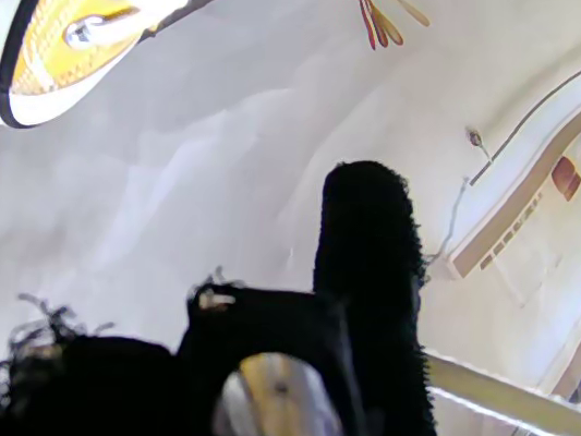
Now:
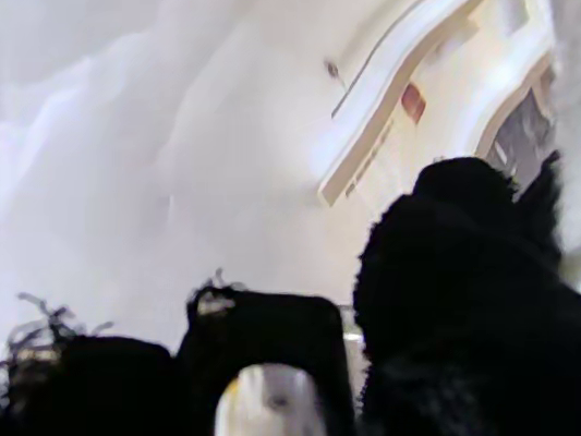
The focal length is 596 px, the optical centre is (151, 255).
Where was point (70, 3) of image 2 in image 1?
[211, 60]
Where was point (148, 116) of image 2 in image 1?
[276, 170]
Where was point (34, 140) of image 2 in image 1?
[164, 183]
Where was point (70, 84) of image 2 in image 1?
[203, 134]
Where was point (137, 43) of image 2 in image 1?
[272, 100]
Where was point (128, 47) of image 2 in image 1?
[262, 103]
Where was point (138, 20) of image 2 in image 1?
[275, 78]
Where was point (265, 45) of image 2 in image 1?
[403, 109]
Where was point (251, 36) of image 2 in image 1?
[389, 99]
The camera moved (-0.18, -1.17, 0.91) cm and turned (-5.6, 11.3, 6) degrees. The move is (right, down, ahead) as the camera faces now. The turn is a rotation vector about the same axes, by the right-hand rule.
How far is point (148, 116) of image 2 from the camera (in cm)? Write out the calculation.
Same point in image 1: (276, 170)
Lens distortion: small
Corrected for the turn = (276, 170) rotated by (5.6, -11.3, -6) degrees = (145, 105)
Disparity in y = 105 - 116 = -11 px
Pixels from centre = 105 - 255 = -150 px
Depth = (focal length · move down - pixels from centre · move ahead) / disparity = (596 · (-1.17) - (-150) · 0.91) / (-11) = (-697.32 - (-136.5)) / (-11) = -560.82 / (-11) = 51.0 cm
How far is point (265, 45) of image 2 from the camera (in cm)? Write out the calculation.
Same point in image 1: (403, 109)
Lens distortion: small
Corrected for the turn = (403, 109) rotated by (5.6, -11.3, -6) degrees = (260, 37)
Disparity in y = 37 - 45 = -8 px, too small to triangulate
Estimated depth ≈ 59.5 cm
